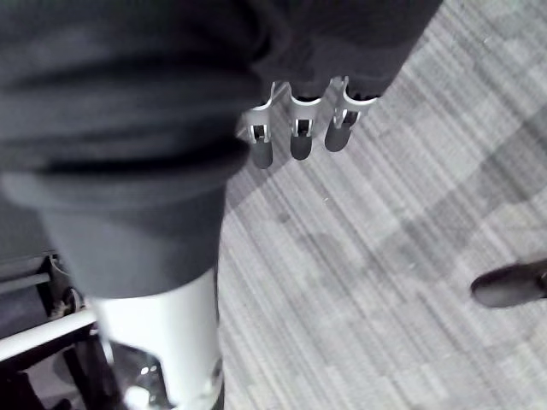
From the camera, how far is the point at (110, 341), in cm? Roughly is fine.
Around 7 cm.
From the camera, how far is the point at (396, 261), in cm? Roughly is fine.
Around 58 cm.
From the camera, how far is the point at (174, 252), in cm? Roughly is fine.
Around 6 cm.
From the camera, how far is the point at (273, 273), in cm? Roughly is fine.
Around 75 cm.
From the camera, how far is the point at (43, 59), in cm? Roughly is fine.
Around 4 cm.
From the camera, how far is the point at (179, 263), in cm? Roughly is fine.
Around 6 cm.
